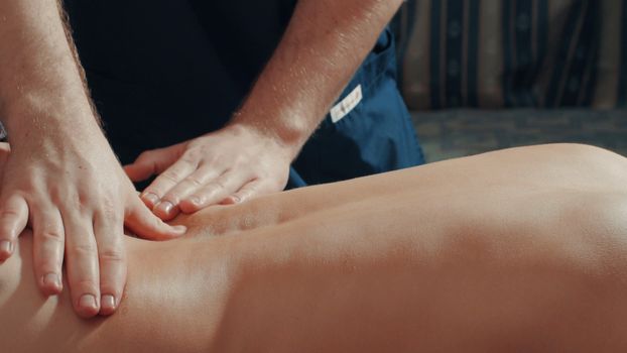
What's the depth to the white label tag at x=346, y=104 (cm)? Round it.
147 cm
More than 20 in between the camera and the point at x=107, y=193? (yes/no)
yes
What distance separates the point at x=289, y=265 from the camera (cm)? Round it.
105 cm
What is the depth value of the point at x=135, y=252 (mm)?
1102 mm
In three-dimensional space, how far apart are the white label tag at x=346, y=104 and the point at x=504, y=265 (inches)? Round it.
19 in
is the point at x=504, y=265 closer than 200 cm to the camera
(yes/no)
yes
